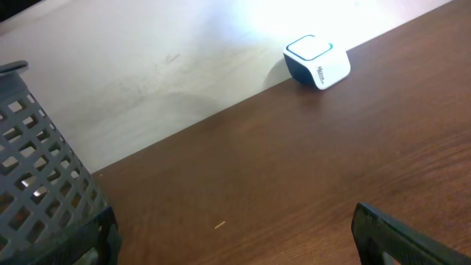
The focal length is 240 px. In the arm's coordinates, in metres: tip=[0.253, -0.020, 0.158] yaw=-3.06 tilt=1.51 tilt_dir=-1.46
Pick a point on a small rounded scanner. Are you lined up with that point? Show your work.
Small rounded scanner: at (316, 60)
Spot straight below the gripper: below the image
Error right in the image ≈ 0.131 m
Error up in the image ≈ 0.416 m
Image right, in the arm's axes = (cos(yaw), sin(yaw)) = (cos(-3.06), sin(-3.06)) = (-0.997, -0.082)
Image up, in the arm's axes = (-sin(yaw), cos(yaw)) = (0.082, -0.997)
Move = error right × image right + error up × image up = 0.131 × (-0.997, -0.082) + 0.416 × (0.082, -0.997) = (-0.096, -0.425) m
Goal = tip + move = (0.253, -0.020) + (-0.096, -0.425) = (0.157, -0.445) m
Distance to move = √((-0.096)² + (-0.425)²) = 0.436 m
Lined up (within 0.02 m)? 0.436 ≥ 0.02, so no
